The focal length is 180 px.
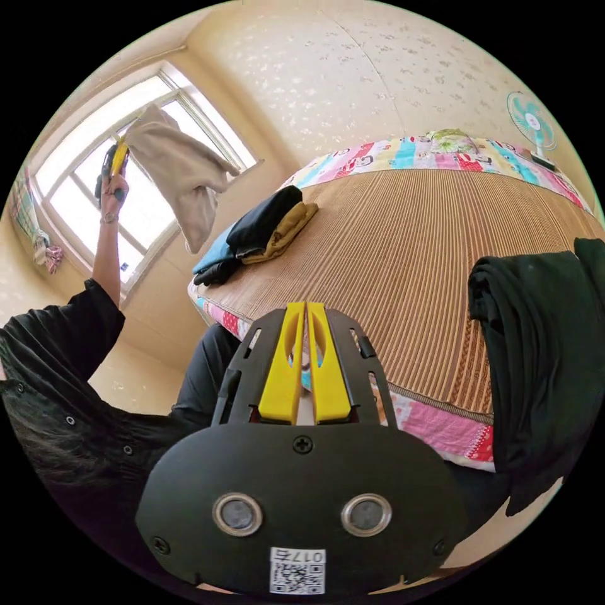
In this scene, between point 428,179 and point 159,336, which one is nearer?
point 428,179

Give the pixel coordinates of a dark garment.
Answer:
(535, 340)

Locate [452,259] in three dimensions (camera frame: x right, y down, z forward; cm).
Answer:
(28.0, -9.4, 25.7)

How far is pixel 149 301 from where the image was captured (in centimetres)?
112.0

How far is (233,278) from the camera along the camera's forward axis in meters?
0.656

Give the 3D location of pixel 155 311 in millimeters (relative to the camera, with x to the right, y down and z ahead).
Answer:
(-1220, 12, 1172)

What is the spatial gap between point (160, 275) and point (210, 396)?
126.4 centimetres

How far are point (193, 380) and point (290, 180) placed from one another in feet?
4.632

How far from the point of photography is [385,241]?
0.369 metres

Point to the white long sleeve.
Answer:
(179,173)

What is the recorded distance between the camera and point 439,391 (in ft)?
0.587

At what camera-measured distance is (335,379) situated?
7.2cm

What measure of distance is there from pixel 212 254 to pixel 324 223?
1.658ft

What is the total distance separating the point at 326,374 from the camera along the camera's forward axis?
0.074 meters

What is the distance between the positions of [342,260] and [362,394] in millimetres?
377

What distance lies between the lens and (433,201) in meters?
0.362

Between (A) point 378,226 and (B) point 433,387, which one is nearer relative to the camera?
(B) point 433,387

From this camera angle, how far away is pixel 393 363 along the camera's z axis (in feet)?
0.763

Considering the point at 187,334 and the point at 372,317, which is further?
the point at 187,334

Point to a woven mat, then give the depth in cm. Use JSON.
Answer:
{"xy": [403, 239], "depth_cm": 34.5}

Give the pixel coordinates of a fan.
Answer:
(531,126)
